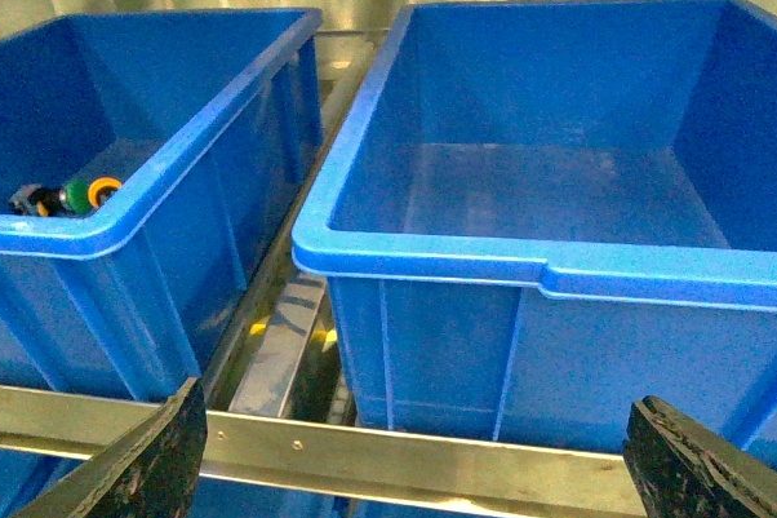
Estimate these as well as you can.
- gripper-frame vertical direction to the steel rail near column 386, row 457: Down
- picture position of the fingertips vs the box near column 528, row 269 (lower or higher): Lower
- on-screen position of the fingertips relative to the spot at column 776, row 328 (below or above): Below
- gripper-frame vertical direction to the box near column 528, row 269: Down
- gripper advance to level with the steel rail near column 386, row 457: 0.151 metres
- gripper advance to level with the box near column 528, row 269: 0.115 metres
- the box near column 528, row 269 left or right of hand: Right
